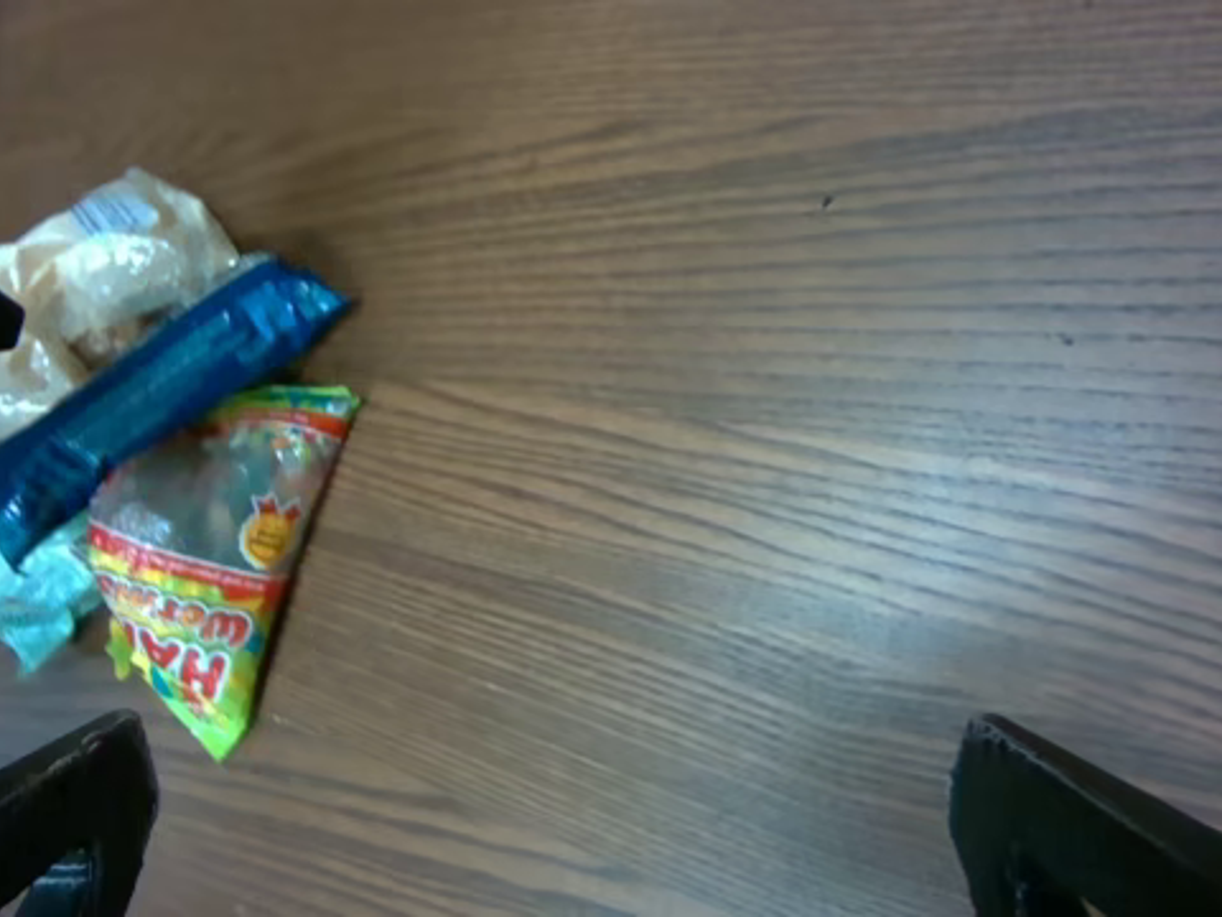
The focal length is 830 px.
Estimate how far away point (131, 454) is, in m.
0.35
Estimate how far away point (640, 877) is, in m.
0.29
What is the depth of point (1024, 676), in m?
0.25
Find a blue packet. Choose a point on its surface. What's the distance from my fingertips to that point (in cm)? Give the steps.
Where the fingertips would meet: pixel (545, 757), depth ≈ 9.5 cm
Blue packet: pixel (258, 322), depth ≈ 36.5 cm
Forward = object depth - fingertip depth = 36.5 - 9.5 = 27.0 cm
Right of the fingertips ≈ -12.8 cm
Down from the fingertips ≈ -9.3 cm
Distance = √(forward² + right² + down²) = √(27.0² + (-12.8)² + (-9.3)²) = 31.3 cm
